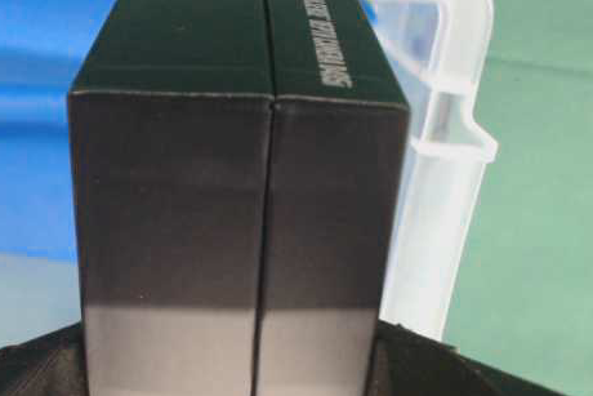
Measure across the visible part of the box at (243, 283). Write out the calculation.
Real size: about 4.5 cm
Endpoints: (80, 283), (383, 283)
Apparent size = 383 - 80 = 303 px
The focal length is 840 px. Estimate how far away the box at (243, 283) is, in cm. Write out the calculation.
Distance from the camera = focal length * real size / apparent size = 840 * 4.5 / 303 = 12.5 cm
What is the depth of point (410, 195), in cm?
26.9
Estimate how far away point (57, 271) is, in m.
0.436
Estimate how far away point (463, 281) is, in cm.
46.1
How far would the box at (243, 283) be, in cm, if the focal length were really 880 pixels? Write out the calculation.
Distance from the camera = focal length * real size / apparent size = 880 * 4.5 / 303 = 13.1 cm
